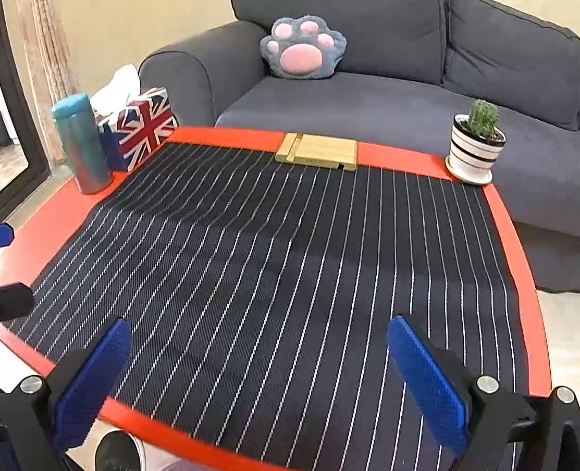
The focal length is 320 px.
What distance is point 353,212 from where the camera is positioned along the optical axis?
41.4cm

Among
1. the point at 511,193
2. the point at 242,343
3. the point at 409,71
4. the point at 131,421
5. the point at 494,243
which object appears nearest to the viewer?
the point at 131,421

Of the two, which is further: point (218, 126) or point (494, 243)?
point (218, 126)

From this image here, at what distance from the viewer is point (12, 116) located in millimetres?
1044

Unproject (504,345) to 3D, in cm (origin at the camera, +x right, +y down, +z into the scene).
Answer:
(22.5, 11.3, 26.4)

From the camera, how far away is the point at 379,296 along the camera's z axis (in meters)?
0.317

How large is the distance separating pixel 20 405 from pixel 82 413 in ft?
0.063

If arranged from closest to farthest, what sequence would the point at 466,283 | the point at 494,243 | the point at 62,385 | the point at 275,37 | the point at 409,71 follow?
the point at 62,385
the point at 466,283
the point at 494,243
the point at 275,37
the point at 409,71

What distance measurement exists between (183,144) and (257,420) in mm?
496

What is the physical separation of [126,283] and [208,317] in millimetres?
108

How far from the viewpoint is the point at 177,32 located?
105.0cm

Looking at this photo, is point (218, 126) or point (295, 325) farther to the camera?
point (218, 126)

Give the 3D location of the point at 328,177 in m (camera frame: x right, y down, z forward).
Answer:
(0.057, -0.085, 0.473)

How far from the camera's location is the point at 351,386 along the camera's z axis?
0.817ft

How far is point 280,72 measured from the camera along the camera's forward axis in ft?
3.162

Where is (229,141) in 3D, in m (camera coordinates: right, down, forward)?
(-0.108, -0.172, 0.562)

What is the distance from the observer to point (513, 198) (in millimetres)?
662

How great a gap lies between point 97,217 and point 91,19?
1.203 meters

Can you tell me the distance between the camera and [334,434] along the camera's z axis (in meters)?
0.218

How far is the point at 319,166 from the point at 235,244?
0.206 m

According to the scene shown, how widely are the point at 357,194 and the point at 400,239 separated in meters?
0.100

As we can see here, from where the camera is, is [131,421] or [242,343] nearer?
[131,421]

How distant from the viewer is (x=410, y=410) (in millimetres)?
229
